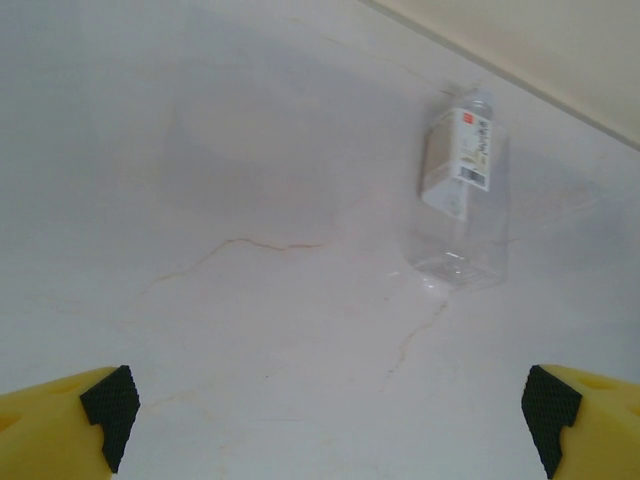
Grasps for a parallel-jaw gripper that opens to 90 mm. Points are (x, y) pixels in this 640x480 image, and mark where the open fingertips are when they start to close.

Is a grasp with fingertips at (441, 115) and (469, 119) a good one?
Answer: No

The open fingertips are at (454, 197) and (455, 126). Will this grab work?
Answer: No

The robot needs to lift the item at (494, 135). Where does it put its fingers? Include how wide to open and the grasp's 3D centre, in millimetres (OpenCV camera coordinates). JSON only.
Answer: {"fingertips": [[426, 128], [492, 165]], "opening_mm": 82, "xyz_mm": [134, -88, 375]}

